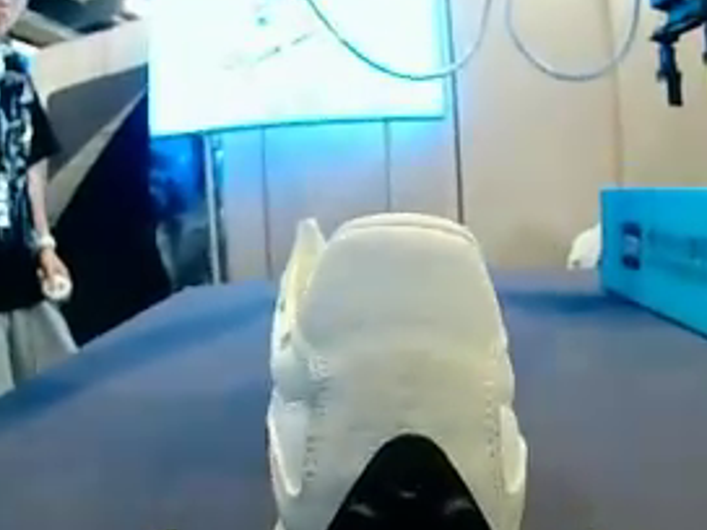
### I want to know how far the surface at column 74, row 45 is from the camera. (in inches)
92.2 in

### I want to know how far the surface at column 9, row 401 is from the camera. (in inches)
14.9 in

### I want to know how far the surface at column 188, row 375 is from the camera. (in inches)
16.8 in

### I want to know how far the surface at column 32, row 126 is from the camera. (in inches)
48.7 in

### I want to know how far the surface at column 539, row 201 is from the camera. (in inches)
78.3 in

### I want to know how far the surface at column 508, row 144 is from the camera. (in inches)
77.8 in

